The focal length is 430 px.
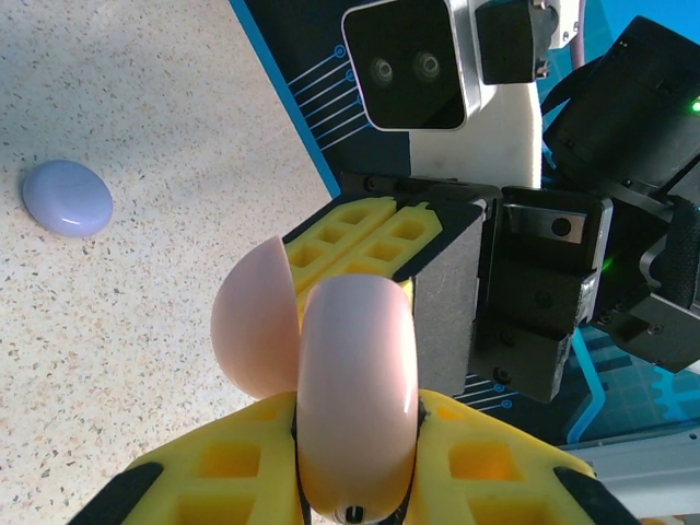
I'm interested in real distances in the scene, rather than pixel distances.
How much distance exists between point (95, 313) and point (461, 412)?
10.06 inches

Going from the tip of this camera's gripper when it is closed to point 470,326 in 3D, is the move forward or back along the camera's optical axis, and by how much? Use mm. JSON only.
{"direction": "forward", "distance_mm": 38}

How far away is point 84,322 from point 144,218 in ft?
0.315

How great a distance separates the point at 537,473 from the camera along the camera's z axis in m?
0.065

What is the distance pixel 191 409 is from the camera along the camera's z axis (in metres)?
0.299

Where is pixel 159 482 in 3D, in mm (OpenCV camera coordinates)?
(-28, 33, 63)

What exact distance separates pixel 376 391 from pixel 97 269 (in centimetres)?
26.9

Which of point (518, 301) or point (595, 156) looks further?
point (595, 156)

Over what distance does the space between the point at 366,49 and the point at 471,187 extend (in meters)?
0.057

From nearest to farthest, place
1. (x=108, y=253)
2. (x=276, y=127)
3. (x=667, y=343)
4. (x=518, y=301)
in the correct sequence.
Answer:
1. (x=518, y=301)
2. (x=667, y=343)
3. (x=108, y=253)
4. (x=276, y=127)

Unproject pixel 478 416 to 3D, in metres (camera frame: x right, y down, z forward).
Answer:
(0.024, 0.029, 0.080)

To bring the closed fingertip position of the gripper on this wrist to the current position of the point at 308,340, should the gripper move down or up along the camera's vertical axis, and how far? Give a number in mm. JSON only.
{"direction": "up", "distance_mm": 22}

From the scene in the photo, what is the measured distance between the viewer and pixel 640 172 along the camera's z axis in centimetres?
17.1

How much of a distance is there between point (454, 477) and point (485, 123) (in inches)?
4.75

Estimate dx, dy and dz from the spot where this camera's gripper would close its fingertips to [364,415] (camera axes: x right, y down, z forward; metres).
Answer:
(0.001, -0.011, -0.029)

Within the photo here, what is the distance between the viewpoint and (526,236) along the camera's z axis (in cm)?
14.2

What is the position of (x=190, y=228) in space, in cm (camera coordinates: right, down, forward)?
(-13.5, -2.9, 36.0)

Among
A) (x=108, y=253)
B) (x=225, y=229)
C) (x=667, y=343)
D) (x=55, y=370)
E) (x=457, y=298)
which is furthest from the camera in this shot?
(x=225, y=229)

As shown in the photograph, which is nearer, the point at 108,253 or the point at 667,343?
the point at 667,343

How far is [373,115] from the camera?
0.503 ft

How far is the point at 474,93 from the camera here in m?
0.132

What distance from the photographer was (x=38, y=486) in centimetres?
20.8

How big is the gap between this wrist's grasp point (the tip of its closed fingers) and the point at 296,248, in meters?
0.055

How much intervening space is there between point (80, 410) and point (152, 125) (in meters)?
0.238

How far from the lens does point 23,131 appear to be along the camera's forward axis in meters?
0.263

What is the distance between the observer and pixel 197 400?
30.5 cm

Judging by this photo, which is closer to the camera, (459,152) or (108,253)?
(459,152)
